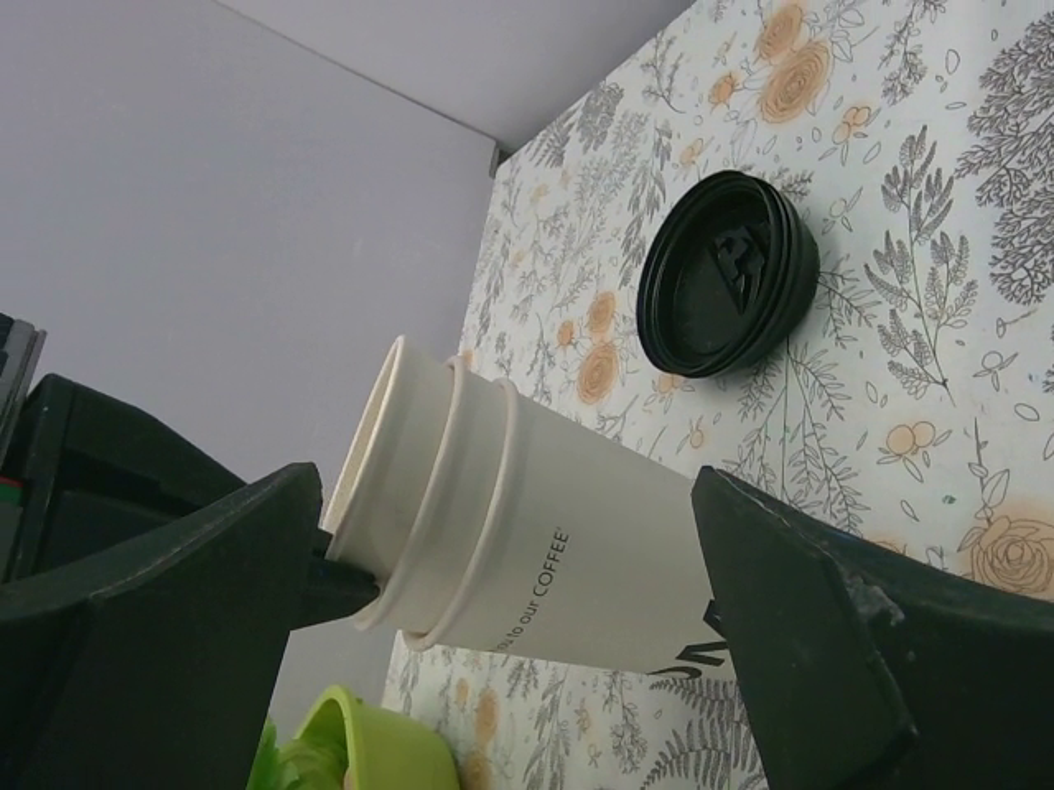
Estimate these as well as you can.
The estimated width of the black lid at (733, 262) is 0.092 m.
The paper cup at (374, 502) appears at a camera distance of 0.161 m.
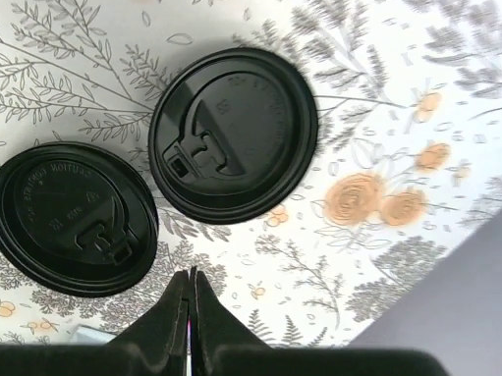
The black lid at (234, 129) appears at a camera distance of 0.207 m.
